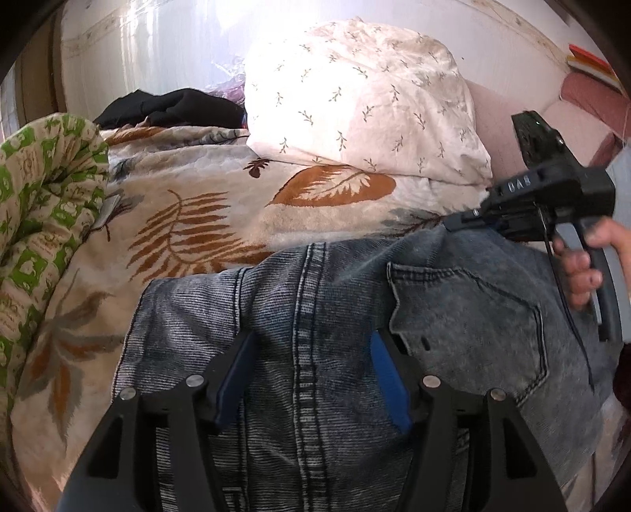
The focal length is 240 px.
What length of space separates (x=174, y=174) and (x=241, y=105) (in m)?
0.189

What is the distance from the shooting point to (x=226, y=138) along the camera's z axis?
32.6 cm

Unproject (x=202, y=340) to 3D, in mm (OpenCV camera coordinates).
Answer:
(-47, 29, 94)

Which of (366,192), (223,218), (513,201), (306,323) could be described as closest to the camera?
(306,323)

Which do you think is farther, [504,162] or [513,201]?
[504,162]

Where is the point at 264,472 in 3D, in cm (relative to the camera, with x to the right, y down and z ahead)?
(-1.9, 7.7, 6.9)

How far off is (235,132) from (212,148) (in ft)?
0.173

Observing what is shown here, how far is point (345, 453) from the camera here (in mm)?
74

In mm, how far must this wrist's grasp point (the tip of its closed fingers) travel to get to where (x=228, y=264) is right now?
86

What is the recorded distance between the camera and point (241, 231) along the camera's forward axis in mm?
206

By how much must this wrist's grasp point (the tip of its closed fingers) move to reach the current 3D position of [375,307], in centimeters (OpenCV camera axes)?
(2.8, -1.9, -2.6)

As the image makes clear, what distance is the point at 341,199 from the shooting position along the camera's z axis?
25.7 centimetres

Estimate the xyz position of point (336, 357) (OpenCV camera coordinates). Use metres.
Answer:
(0.010, 0.034, 0.093)

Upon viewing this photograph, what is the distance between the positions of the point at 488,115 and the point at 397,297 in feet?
1.626

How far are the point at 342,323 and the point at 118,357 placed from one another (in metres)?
0.145

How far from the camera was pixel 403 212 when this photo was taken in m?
0.241

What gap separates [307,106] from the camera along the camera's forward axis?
26.5 centimetres

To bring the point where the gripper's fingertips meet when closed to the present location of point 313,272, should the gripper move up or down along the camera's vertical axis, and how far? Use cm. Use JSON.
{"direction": "up", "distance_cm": 3.5}

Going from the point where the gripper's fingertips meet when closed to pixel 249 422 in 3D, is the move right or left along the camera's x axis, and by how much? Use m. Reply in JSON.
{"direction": "left", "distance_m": 0.024}

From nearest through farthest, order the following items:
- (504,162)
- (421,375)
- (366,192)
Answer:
(421,375) → (366,192) → (504,162)

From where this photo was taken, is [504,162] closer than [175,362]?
No

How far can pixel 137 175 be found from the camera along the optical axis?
274 millimetres

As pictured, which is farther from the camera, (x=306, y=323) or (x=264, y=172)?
(x=264, y=172)

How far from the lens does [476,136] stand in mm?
283

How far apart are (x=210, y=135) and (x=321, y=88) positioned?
187 millimetres

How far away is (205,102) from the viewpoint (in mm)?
308

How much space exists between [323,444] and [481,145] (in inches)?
16.64
